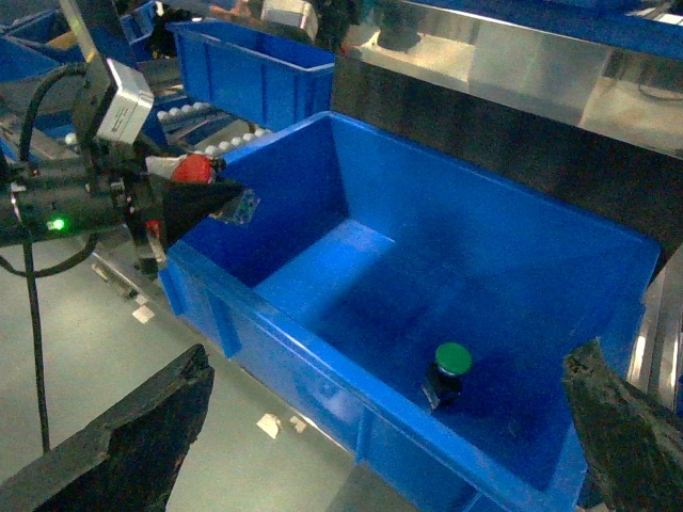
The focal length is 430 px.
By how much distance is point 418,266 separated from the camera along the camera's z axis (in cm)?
64.0

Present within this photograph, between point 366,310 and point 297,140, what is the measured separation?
255mm

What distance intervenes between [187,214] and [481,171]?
14.50 inches

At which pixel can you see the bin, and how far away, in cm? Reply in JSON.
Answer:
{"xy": [321, 346], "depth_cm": 33.0}

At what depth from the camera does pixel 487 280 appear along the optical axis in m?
0.60

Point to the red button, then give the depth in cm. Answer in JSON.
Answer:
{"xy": [193, 166], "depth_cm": 35.1}

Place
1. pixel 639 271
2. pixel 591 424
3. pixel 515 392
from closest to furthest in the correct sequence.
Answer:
pixel 591 424, pixel 639 271, pixel 515 392

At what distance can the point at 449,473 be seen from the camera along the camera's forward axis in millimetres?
310

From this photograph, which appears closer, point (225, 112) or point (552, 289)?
point (552, 289)

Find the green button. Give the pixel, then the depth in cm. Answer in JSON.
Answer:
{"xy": [450, 366], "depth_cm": 43.2}

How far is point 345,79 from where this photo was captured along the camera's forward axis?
2.049 ft

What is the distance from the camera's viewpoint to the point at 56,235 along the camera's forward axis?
29.4 centimetres

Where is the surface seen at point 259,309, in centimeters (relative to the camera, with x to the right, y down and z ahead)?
(-7.4, 3.8, 35.5)

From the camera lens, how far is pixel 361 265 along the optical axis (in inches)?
25.12

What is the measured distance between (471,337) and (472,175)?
20.8cm

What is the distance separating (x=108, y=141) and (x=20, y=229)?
82 millimetres

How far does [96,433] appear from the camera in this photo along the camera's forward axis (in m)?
0.07

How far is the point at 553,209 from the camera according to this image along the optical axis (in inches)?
19.54

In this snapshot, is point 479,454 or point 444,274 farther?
point 444,274

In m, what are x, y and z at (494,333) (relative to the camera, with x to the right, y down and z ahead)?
(0.190, 0.090, 0.555)
